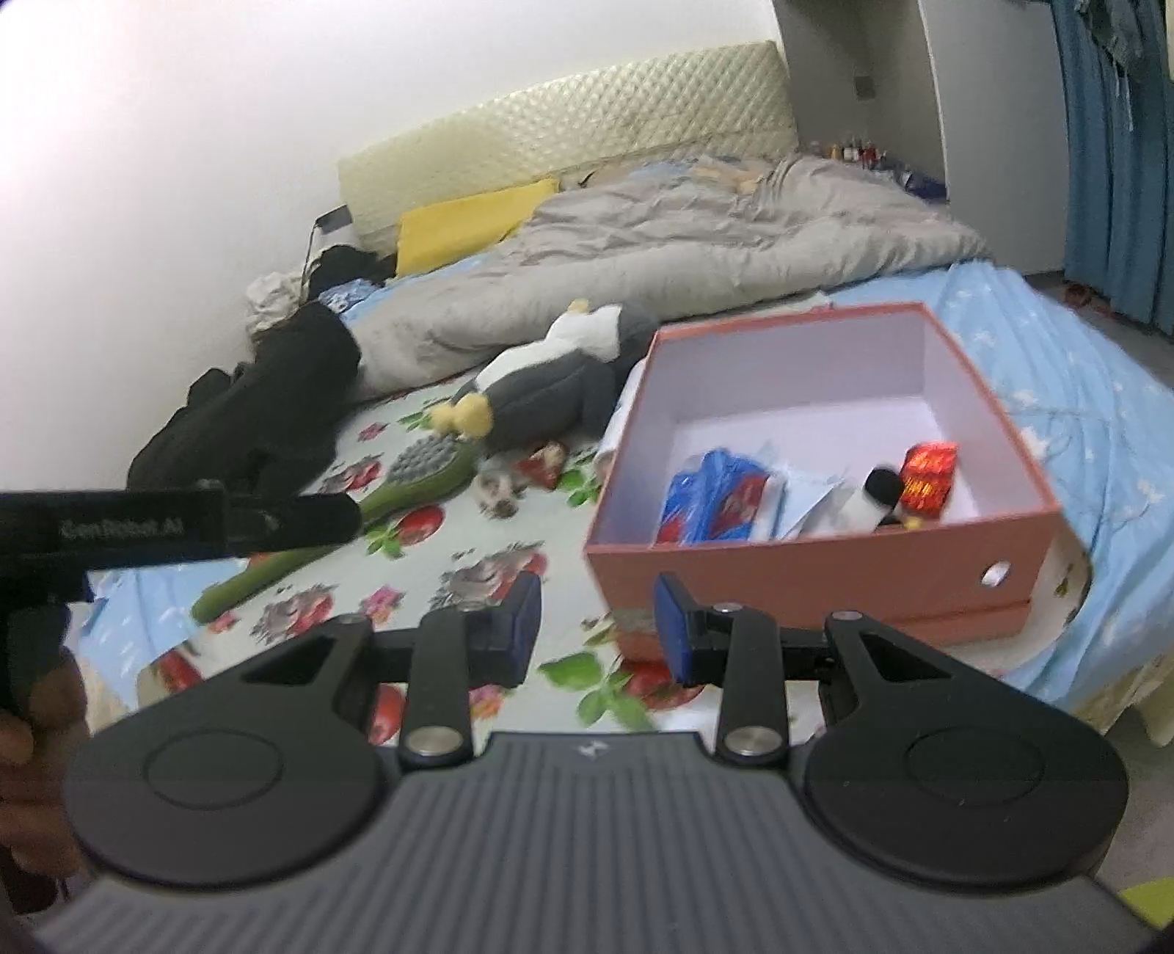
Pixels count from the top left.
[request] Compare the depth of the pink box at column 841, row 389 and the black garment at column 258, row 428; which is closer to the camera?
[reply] Closer: the pink box
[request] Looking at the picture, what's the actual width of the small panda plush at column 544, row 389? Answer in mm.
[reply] Looks like 139 millimetres.
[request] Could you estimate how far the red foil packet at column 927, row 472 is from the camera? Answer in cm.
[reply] It's about 43.7 centimetres away.
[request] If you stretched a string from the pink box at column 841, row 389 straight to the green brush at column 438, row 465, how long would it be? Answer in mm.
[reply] Somewhere around 478 millimetres.
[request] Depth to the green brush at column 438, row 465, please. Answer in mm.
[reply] It's roughly 633 millimetres from the lens.
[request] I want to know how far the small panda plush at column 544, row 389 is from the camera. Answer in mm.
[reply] Roughly 605 millimetres.
